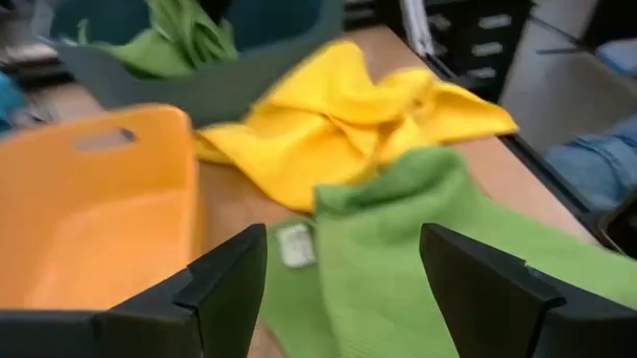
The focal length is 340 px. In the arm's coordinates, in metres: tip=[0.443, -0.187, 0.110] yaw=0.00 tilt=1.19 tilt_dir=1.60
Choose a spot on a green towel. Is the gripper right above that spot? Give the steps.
Green towel: pixel (349, 303)
Where the gripper would land: (345, 330)
Gap right in the picture: about 0.003 m
Gap up in the picture: about 0.012 m
Picture right, in the arm's axes = (cos(yaw), sin(yaw)) = (cos(0.00), sin(0.00)) = (1.000, 0.000)
Picture up, in the arm's axes = (-sin(yaw), cos(yaw)) = (0.000, 1.000)
Move = gap right * picture right + gap up * picture up = 0.003 * (1.000, 0.000) + 0.012 * (0.000, 1.000) = (0.003, 0.012) m
Goal = tip + move = (0.443, -0.187) + (0.003, 0.012) = (0.446, -0.175) m
Distance to move = sqrt(0.003^2 + 0.012^2) = 0.012 m
Lined up (within 0.02 m)? 0.012 < 0.02, so yes
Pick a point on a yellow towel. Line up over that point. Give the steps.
Yellow towel: pixel (332, 126)
Where the gripper would land: (345, 330)
Gap right in the picture: about 0.001 m
Gap up in the picture: about 0.189 m
Picture right, in the arm's axes = (cos(yaw), sin(yaw)) = (cos(0.00), sin(0.00)) = (1.000, 0.000)
Picture up, in the arm's axes = (-sin(yaw), cos(yaw)) = (0.000, 1.000)
Move = gap right * picture right + gap up * picture up = 0.001 * (1.000, 0.000) + 0.189 * (0.000, 1.000) = (0.001, 0.189) m
Goal = tip + move = (0.443, -0.187) + (0.001, 0.189) = (0.444, 0.002) m
Distance to move = sqrt(0.001^2 + 0.189^2) = 0.189 m
Already lined up (within 0.02 m)? 0.189 >= 0.02, so no
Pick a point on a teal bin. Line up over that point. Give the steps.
Teal bin: pixel (284, 23)
Where the gripper would land: (345, 330)
Gap right in the picture: about -0.052 m
Gap up in the picture: about 0.407 m
Picture right, in the arm's axes = (cos(yaw), sin(yaw)) = (cos(0.00), sin(0.00)) = (1.000, 0.000)
Picture up, in the arm's axes = (-sin(yaw), cos(yaw)) = (0.000, 1.000)
Move = gap right * picture right + gap up * picture up = -0.052 * (1.000, 0.000) + 0.407 * (0.000, 1.000) = (-0.052, 0.407) m
Goal = tip + move = (0.443, -0.187) + (-0.052, 0.407) = (0.391, 0.220) m
Distance to move = sqrt((-0.052)^2 + 0.407^2) = 0.410 m
Already lined up (within 0.02 m)? 0.410 >= 0.02, so no
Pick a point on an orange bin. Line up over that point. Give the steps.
Orange bin: pixel (84, 183)
Where the gripper would land: (345, 330)
Gap right in the picture: about -0.200 m
Gap up in the picture: about 0.134 m
Picture right, in the arm's axes = (cos(yaw), sin(yaw)) = (cos(0.00), sin(0.00)) = (1.000, 0.000)
Picture up, in the arm's axes = (-sin(yaw), cos(yaw)) = (0.000, 1.000)
Move = gap right * picture right + gap up * picture up = -0.200 * (1.000, 0.000) + 0.134 * (0.000, 1.000) = (-0.200, 0.134) m
Goal = tip + move = (0.443, -0.187) + (-0.200, 0.134) = (0.243, -0.053) m
Distance to move = sqrt((-0.200)^2 + 0.134^2) = 0.241 m
Already lined up (within 0.02 m)? 0.241 >= 0.02, so no
